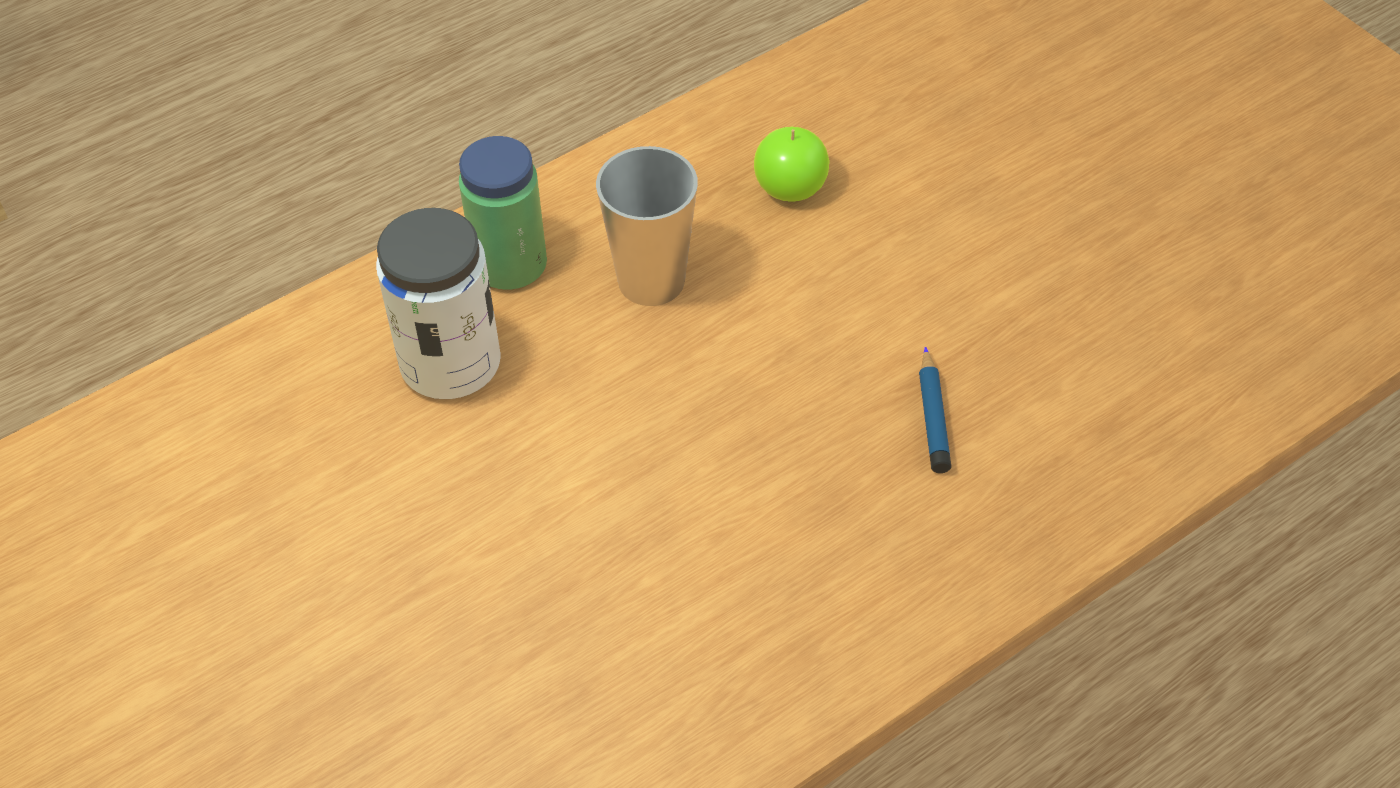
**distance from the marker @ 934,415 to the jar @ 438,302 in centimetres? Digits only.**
38

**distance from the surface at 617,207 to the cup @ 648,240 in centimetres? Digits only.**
6

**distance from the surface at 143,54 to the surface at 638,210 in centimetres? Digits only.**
145

